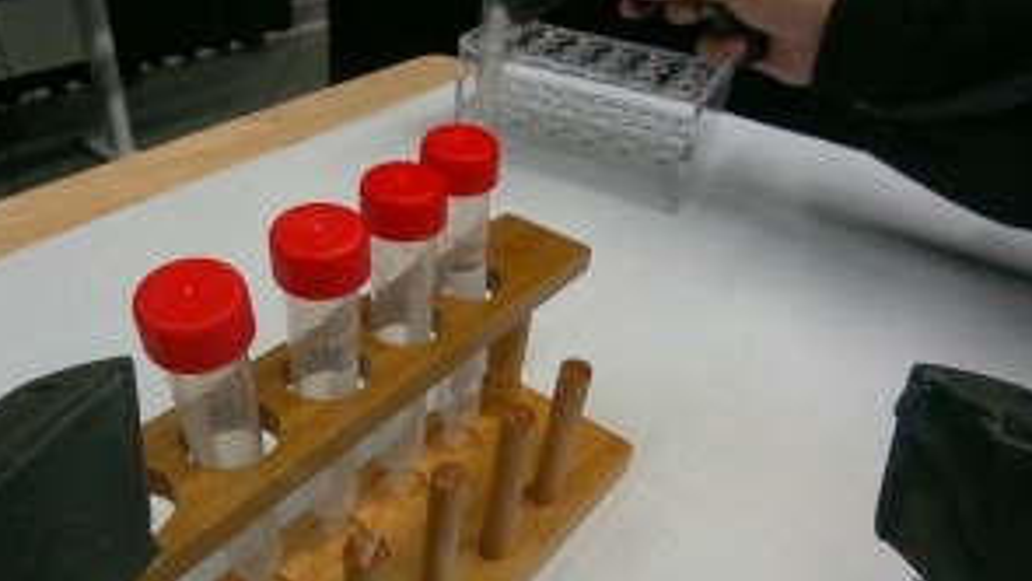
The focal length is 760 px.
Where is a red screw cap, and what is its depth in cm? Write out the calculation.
Location: (190, 299)
Edge pixels: (178, 261), (209, 368)
Apparent size = sqrt((209 - 178)^2 + (368 - 261)^2) = 111 px
True size: about 2.2 cm
Distance = focal length * true size / apparent size = 760 * 2.2 / 111 = 15.1 cm
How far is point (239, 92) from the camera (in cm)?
224.1
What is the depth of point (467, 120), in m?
0.500
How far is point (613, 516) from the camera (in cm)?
27.5
